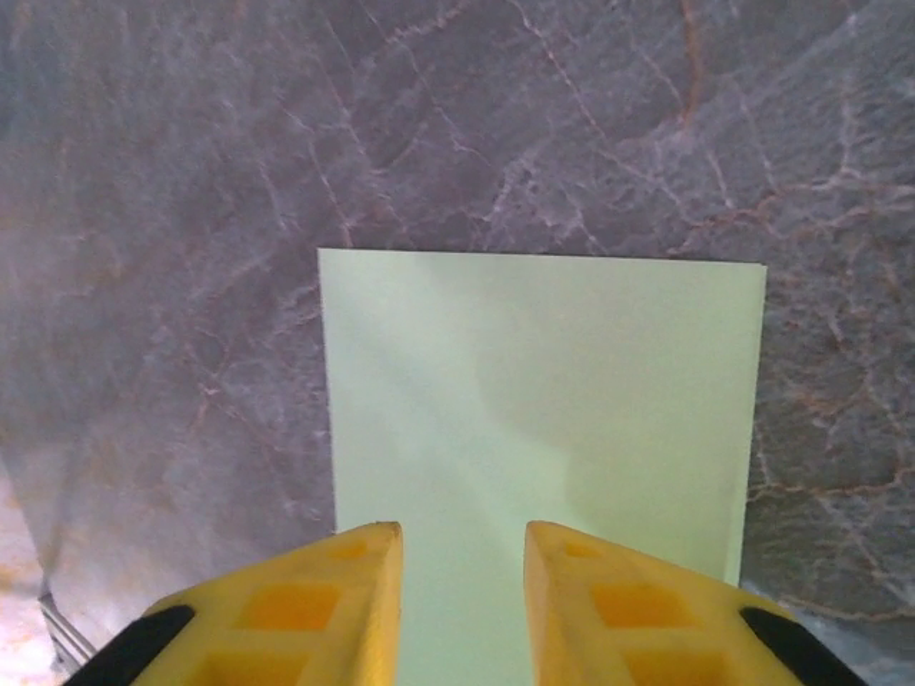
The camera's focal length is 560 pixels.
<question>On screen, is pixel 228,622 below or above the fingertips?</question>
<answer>below</answer>
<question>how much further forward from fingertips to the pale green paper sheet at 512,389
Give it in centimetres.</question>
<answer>roughly 2.5 centimetres</answer>
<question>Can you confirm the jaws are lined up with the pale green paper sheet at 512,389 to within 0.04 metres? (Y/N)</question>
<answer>Y</answer>
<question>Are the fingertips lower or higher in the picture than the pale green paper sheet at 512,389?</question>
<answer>lower</answer>
